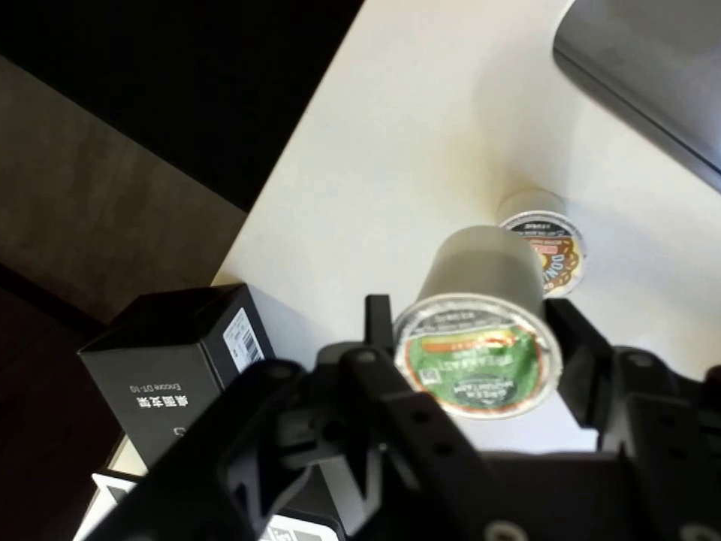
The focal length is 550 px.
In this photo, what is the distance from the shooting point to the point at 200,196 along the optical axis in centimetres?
140.4

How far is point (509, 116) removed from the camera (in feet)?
0.901

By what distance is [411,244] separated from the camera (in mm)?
324

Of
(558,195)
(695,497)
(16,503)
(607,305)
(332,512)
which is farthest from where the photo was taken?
(16,503)

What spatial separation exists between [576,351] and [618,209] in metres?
0.176

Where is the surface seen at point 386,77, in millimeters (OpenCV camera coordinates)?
(13, -97, 278)

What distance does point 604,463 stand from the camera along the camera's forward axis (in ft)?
0.309

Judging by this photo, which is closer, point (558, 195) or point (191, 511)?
point (191, 511)

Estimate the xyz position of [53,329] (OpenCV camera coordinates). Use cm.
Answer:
(-86.8, 16.7, 157.0)

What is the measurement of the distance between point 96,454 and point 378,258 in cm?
130.0

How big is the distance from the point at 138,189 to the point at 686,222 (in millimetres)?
1381

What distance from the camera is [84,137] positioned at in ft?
4.552

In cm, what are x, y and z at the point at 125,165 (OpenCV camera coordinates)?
(-59.6, -26.5, 140.4)

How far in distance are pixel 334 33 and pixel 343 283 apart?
91.1cm

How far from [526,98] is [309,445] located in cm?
21.5

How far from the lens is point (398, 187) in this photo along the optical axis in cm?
30.7

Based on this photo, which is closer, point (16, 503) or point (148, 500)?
point (148, 500)

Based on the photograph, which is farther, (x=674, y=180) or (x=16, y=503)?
(x=16, y=503)

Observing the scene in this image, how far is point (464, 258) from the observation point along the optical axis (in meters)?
0.166

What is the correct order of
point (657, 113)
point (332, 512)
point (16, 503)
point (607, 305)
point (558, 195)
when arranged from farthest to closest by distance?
point (16, 503)
point (332, 512)
point (607, 305)
point (558, 195)
point (657, 113)

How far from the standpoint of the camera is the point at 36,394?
140.2 centimetres

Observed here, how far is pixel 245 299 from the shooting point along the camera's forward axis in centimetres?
35.9

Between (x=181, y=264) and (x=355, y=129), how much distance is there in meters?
1.342
